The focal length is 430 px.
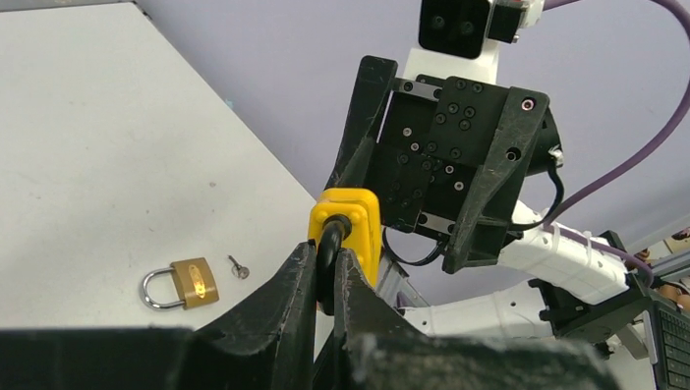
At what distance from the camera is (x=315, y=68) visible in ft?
2.67

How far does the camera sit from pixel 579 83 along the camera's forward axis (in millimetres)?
698

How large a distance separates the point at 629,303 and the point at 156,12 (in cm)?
95.4

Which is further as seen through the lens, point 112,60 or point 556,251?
point 112,60

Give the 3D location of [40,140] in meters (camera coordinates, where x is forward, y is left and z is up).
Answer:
(0.555, 0.402, 0.071)

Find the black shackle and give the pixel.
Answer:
(328, 250)

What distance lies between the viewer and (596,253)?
450mm

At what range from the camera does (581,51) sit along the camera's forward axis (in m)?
0.68

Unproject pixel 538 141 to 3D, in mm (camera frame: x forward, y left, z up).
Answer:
(308, -139, 38)

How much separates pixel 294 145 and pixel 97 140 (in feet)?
1.25

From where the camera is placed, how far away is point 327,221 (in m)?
0.17

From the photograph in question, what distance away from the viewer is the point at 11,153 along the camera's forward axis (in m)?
0.52

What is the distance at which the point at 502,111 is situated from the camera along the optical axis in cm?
23.9

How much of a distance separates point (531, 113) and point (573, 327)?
1.213ft

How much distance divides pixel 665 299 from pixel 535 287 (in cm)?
32.4

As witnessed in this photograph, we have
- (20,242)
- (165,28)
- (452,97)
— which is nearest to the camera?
(452,97)

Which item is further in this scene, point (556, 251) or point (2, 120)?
point (2, 120)

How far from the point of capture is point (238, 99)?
896 mm
